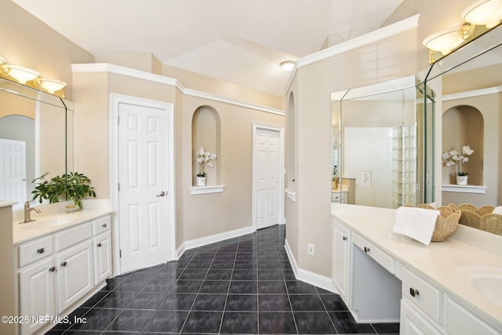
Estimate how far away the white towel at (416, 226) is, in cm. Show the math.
Edge pixels: (394, 214), (434, 228)
True size ≈ 26.8 cm
Size in the image = √((434 − 394)² + (228 − 214)²) = 42 px
Focal length ≈ 210 px
Depth = focal length × true size ÷ size in the image = 210 × 26.8 ÷ 42 = 134.0 cm
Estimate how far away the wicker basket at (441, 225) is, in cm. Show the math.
Edge pixels: (414, 207), (461, 214)
True size ≈ 29.4 cm
Size in the image = √((461 − 414)² + (214 − 207)²) = 48 px
Depth = focal length × true size ÷ size in the image = 210 × 29.4 ÷ 48 = 128.6 cm
